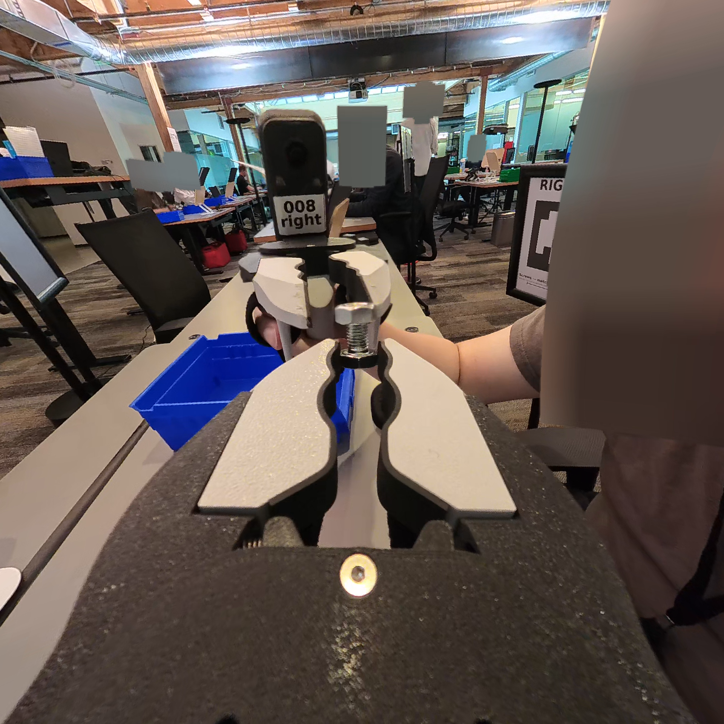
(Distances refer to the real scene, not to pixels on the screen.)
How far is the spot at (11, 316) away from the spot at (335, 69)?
About 219.9 in.
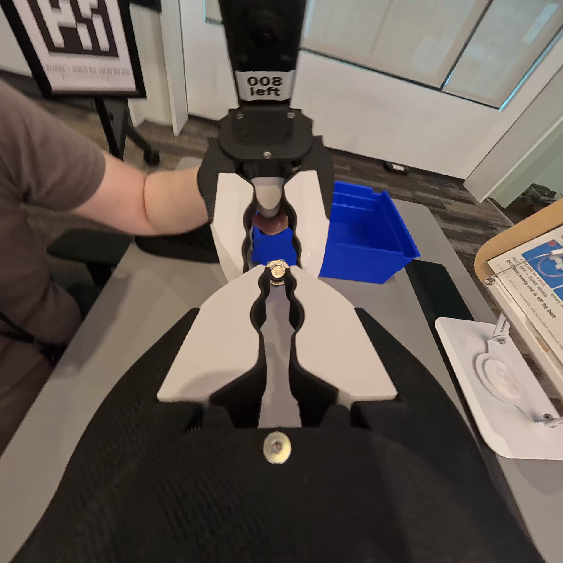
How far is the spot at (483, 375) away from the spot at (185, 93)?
About 118.8 in.
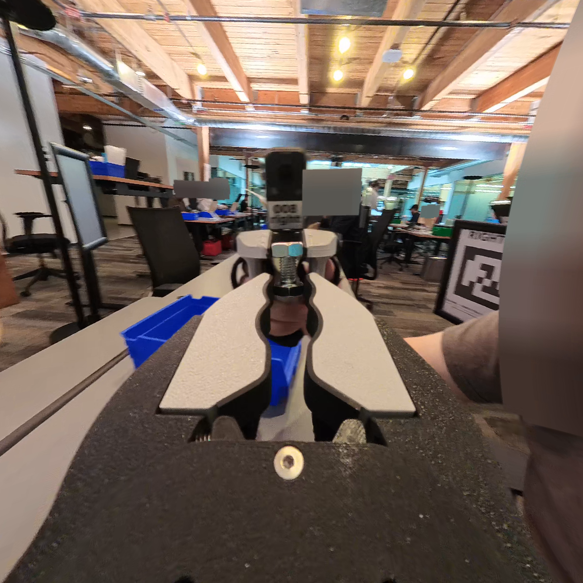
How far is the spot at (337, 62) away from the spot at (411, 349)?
About 227.8 in.
